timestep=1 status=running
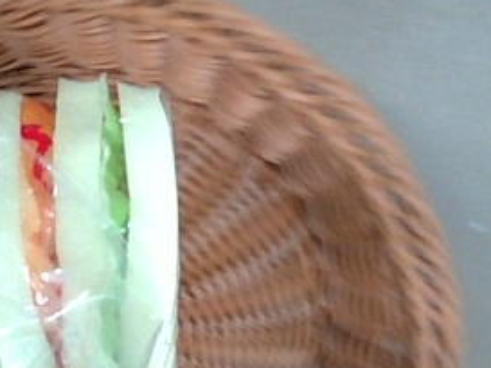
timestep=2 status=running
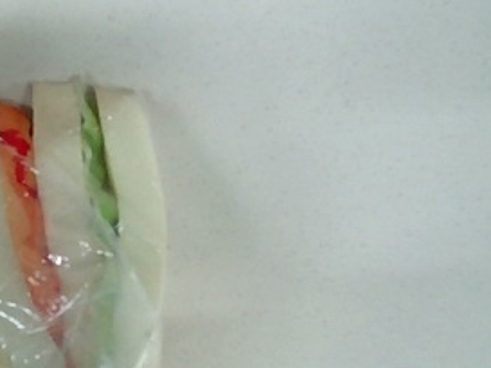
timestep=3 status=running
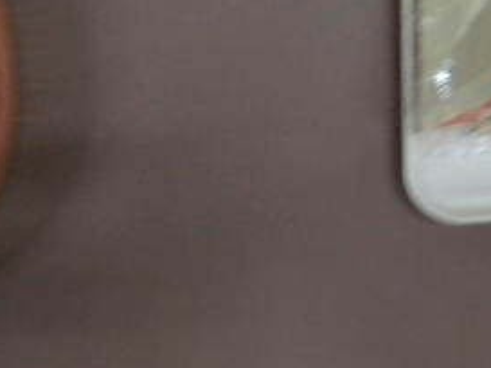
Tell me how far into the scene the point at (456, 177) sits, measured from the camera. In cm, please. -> 42.3
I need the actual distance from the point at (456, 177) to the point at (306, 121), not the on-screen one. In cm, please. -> 9.1
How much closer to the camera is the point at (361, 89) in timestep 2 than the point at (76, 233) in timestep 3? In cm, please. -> 22.7
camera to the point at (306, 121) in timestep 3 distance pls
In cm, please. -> 41.7
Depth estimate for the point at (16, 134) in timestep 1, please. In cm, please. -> 14.9
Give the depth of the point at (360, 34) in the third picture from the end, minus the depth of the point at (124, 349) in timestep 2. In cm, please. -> 14.3
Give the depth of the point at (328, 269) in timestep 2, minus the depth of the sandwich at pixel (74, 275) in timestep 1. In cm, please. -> 7.2
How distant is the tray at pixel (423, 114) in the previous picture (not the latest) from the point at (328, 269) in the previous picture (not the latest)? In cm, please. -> 5.2
